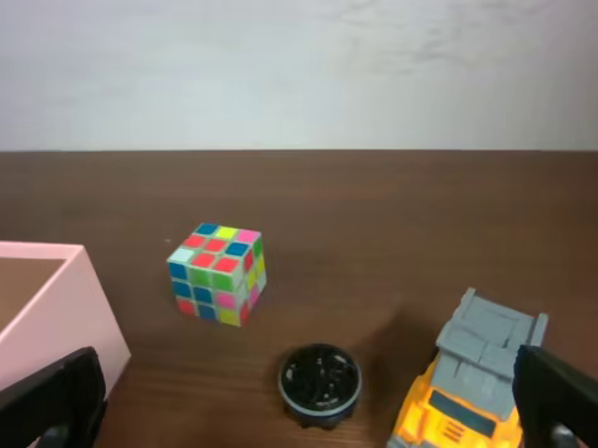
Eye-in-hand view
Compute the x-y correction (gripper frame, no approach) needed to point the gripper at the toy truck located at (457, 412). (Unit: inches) right 3.1, down 3.8
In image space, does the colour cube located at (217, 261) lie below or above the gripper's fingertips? above
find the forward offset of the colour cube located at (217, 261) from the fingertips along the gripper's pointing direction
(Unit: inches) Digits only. 7.5
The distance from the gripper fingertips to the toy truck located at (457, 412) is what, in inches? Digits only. 5.7
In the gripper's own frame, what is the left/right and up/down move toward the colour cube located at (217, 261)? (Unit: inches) left 2.4, down 3.2
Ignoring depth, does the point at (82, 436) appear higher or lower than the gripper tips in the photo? lower
